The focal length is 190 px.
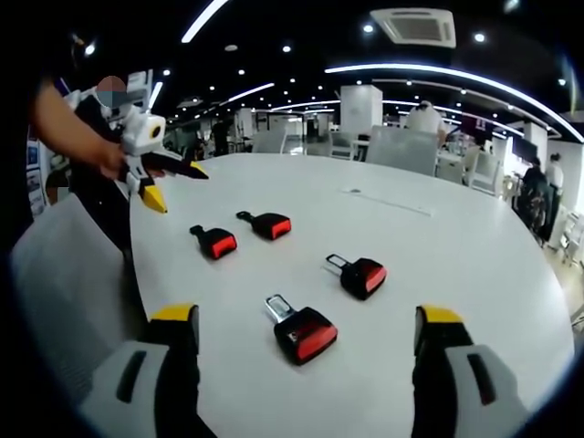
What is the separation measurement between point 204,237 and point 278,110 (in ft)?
22.947

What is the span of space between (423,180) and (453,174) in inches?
93.33

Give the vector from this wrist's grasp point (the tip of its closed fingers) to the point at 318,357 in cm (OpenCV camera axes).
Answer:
(1.5, 6.9, 2.8)

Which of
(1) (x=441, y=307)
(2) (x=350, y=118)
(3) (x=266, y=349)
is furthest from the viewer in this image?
(2) (x=350, y=118)

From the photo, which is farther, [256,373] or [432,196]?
[432,196]

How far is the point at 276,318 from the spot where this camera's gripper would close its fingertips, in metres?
0.090

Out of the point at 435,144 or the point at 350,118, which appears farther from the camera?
the point at 350,118

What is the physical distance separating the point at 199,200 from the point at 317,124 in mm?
6082

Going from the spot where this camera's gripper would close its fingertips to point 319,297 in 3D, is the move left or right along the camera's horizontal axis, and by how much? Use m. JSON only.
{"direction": "right", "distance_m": 0.022}

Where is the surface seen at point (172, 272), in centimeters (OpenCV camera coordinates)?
(-20.9, 8.2, 26.2)

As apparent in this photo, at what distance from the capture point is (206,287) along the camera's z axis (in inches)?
9.37

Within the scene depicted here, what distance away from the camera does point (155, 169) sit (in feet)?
0.915

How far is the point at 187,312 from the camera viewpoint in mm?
82

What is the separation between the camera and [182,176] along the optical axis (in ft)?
3.319

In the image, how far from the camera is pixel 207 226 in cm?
40.5

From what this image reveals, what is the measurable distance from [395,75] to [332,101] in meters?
2.463

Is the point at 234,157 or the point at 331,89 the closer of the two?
the point at 234,157

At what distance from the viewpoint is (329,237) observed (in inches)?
13.88

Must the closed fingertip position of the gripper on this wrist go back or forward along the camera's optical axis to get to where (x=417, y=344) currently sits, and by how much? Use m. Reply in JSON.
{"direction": "back", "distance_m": 0.054}

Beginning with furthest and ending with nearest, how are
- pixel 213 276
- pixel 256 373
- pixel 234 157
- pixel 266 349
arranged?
pixel 234 157, pixel 213 276, pixel 266 349, pixel 256 373

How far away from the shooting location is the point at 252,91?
5.079 meters

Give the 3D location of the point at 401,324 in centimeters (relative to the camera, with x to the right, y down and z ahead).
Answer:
(11.7, 11.6, 17.6)

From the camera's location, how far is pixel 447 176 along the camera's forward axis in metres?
2.297

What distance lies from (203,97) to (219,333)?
6958 mm

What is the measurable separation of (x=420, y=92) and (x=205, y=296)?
6841 mm

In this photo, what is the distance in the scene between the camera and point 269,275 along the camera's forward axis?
10.48 inches

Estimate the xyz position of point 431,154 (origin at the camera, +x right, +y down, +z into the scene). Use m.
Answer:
(0.745, -0.387, 0.849)
